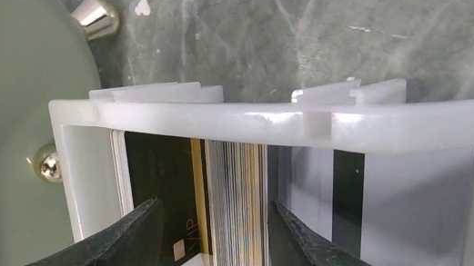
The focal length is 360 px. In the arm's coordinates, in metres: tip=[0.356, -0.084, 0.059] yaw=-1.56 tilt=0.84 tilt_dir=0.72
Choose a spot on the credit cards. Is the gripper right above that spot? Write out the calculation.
Credit cards: pixel (235, 220)
Where the gripper would land: (244, 204)
Gap right in the picture ≈ -0.005 m
Gap up in the picture ≈ -0.008 m
Picture right, in the arm's axes = (cos(yaw), sin(yaw)) = (cos(-1.56), sin(-1.56)) = (0.011, -1.000)
Picture up, in the arm's axes = (-sin(yaw), cos(yaw)) = (1.000, 0.011)
Move = gap right × picture right + gap up × picture up = -0.005 × (0.011, -1.000) + (-0.008) × (1.000, 0.011) = (-0.008, 0.005) m
Target = tip + move = (0.356, -0.084) + (-0.008, 0.005) = (0.348, -0.079) m
Length of the move = √((-0.008)² + 0.005²) = 0.009 m
Lined up (within 0.02 m)? 0.009 < 0.02, so yes
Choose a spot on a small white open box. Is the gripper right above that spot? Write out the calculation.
Small white open box: pixel (303, 120)
Where the gripper would land: (244, 204)
Gap right in the picture ≈ 0.044 m
Gap up in the picture ≈ 0.046 m
Picture right, in the arm's axes = (cos(yaw), sin(yaw)) = (cos(-1.56), sin(-1.56)) = (0.011, -1.000)
Picture up, in the arm's axes = (-sin(yaw), cos(yaw)) = (1.000, 0.011)
Move = gap right × picture right + gap up × picture up = 0.044 × (0.011, -1.000) + 0.046 × (1.000, 0.011) = (0.046, -0.043) m
Target = tip + move = (0.356, -0.084) + (0.046, -0.043) = (0.402, -0.127) m
Length of the move = √(0.046² + (-0.043)²) = 0.063 m
Lined up (within 0.02 m)? 0.063 ≥ 0.02, so no
